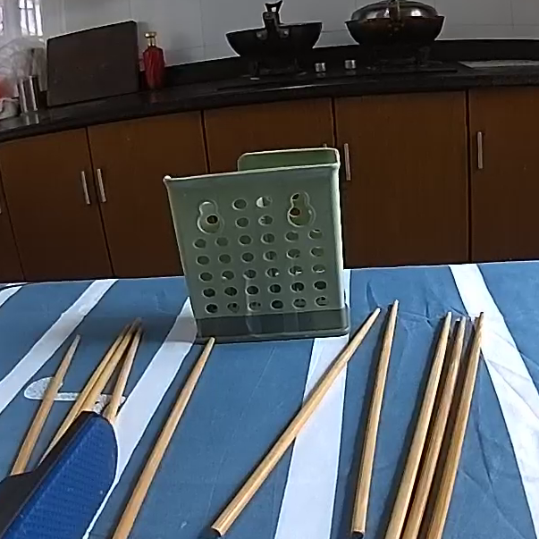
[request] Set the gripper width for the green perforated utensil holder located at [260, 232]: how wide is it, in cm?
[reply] 12.5
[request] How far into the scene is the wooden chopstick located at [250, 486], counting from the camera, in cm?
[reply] 27.8
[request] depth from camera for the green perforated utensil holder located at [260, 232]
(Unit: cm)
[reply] 41.1
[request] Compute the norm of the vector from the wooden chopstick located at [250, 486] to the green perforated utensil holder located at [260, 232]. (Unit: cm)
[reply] 19.5
